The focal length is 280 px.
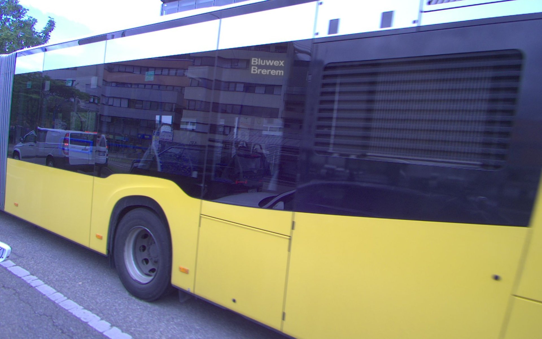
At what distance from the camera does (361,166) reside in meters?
1.80

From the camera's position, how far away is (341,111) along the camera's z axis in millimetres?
2080

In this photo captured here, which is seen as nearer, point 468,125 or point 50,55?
point 468,125

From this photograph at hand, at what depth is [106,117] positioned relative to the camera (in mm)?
3233

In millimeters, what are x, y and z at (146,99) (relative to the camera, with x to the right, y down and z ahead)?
(-2421, -1439, 5364)

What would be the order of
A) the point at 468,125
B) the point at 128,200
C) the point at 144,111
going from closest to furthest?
the point at 468,125, the point at 128,200, the point at 144,111

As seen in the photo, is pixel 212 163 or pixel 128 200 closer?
pixel 212 163

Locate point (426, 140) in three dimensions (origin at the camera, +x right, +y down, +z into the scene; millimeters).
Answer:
(963, -221, 1736)

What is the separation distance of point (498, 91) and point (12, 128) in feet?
20.7

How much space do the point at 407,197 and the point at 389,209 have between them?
13 cm

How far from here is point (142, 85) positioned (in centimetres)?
420

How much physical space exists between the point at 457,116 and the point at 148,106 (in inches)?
231

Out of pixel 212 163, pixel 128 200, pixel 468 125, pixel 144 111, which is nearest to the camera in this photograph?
pixel 468 125

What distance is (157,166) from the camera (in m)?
3.14

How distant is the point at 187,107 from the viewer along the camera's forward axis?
218 inches

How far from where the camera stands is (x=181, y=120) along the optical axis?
603 cm

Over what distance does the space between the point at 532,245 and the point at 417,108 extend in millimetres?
929

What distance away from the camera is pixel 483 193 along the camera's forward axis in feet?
4.94

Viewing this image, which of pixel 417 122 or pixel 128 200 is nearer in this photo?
pixel 417 122

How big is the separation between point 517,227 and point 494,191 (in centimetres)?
21

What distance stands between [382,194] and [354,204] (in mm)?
193

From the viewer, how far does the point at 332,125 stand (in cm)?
208

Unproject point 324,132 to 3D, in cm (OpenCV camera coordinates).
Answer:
(40, -32, 211)
